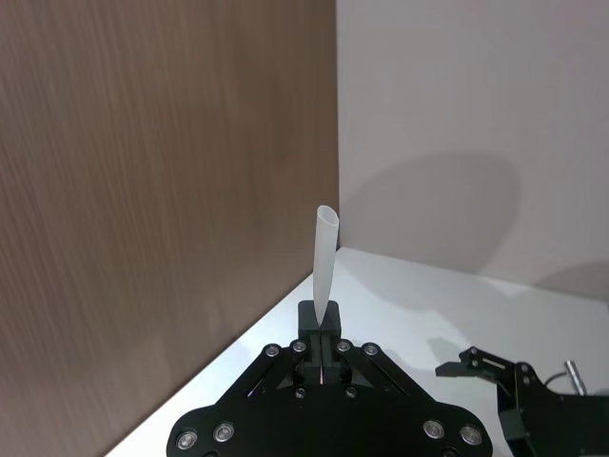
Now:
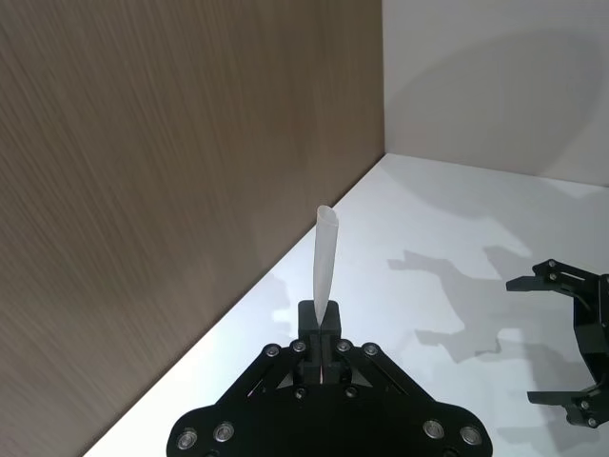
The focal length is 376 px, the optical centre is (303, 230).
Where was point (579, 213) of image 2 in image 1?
[511, 310]
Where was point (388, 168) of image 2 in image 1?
[344, 261]
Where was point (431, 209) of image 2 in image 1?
[380, 301]
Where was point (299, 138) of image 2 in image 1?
[259, 228]
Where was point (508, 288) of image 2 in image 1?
[438, 374]
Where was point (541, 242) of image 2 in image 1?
[479, 335]
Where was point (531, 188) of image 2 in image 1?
[470, 285]
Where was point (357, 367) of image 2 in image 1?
on the gripper
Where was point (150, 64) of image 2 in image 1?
[128, 154]
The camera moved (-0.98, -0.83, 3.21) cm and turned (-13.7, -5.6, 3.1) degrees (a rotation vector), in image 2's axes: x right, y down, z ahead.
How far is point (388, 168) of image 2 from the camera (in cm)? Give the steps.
Match in image 1: (344, 261)
Lens distortion: small
Without the rotation = (344, 261) rotated by (13.7, 5.6, -3.1) degrees = (382, 167)
Parallax in x = 382 − 388 = -6 px, too small to triangulate
Depth by eye ≈ 76.8 cm
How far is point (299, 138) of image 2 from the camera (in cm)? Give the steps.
Match in image 1: (259, 228)
Lens distortion: small
Without the rotation = (259, 228) rotated by (13.7, 5.6, -3.1) degrees = (293, 138)
Parallax in x = 293 − 299 = -6 px, too small to triangulate
Depth by eye ≈ 55.3 cm
